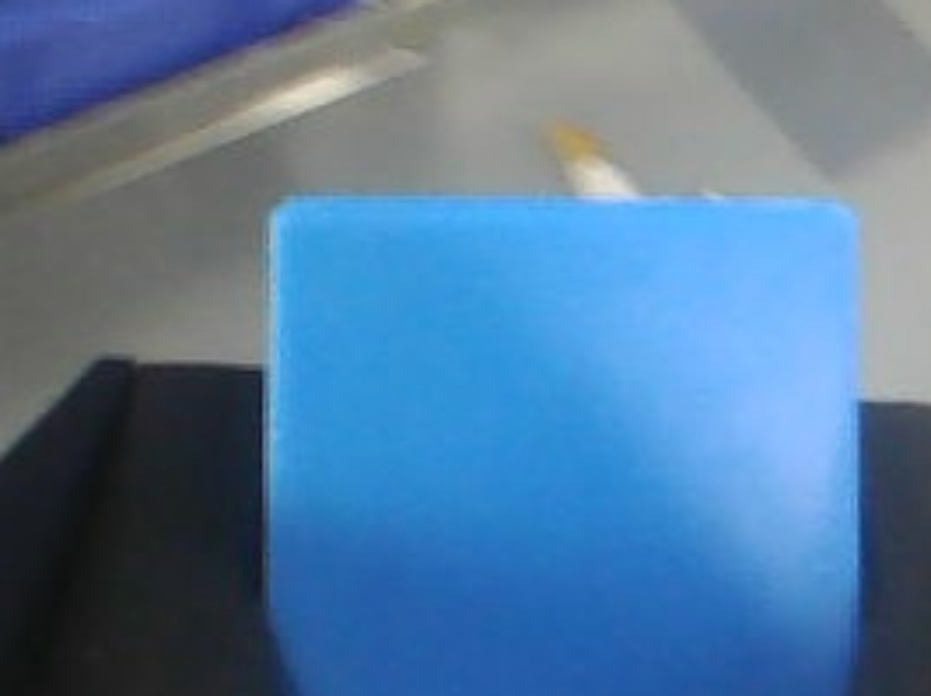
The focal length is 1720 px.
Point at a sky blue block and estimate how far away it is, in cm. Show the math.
Location: (568, 445)
Opposite edges: (271, 505), (855, 505)
Size in the image = 855 - 271 = 584 px
Physical size ≈ 3.6 cm
Distance = focal length × physical size / size in the image = 1720 × 3.6 / 584 = 10.6 cm
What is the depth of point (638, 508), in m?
0.11
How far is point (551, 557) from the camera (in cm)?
10.7
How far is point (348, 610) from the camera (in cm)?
10.7
